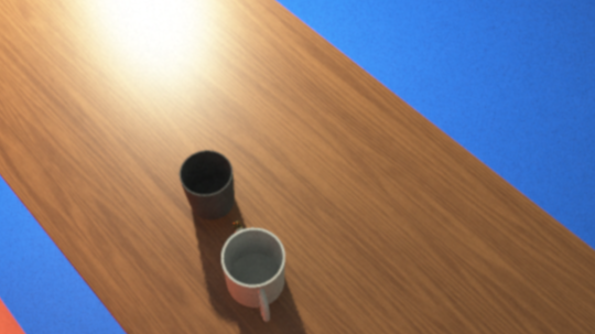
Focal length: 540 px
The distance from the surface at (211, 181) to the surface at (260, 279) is 7.6 inches.
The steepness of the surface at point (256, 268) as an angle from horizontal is 0 deg.
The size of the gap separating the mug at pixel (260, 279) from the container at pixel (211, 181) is 2.9 inches.
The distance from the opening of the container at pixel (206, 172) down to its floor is 3.2 inches.
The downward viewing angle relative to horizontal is 58 deg.
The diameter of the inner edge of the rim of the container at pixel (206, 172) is 3.1 inches.
